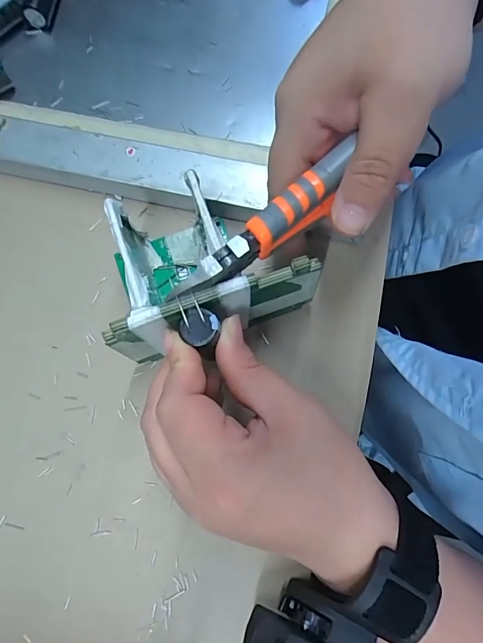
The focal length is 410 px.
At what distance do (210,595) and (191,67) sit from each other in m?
0.330

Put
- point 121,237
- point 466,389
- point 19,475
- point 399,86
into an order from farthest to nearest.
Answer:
point 19,475 → point 121,237 → point 466,389 → point 399,86

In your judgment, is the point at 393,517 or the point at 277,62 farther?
the point at 277,62

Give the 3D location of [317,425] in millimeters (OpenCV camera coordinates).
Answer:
(33, 45, 174)

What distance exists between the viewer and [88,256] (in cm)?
26.5

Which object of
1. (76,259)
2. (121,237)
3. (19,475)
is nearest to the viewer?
(121,237)

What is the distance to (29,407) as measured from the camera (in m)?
0.244

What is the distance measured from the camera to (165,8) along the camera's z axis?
309mm

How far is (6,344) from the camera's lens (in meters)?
0.260

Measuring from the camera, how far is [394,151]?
0.153 m

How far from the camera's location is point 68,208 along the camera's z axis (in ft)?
0.900

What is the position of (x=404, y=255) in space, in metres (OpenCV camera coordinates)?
(0.115, -0.046, 0.283)

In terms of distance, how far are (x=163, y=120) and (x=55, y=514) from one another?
0.252 meters

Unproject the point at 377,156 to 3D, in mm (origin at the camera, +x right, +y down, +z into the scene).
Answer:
(52, -63, 155)

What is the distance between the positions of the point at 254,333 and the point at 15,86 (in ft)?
0.786

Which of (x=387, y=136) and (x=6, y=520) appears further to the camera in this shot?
(x=6, y=520)

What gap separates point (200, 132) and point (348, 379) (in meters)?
0.189

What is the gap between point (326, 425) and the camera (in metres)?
0.177

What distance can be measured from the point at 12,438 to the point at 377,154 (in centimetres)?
24.0

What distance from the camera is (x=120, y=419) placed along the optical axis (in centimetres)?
23.8

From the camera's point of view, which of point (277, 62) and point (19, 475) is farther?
point (277, 62)

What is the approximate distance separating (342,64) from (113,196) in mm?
171

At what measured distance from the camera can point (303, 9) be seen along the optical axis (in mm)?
302
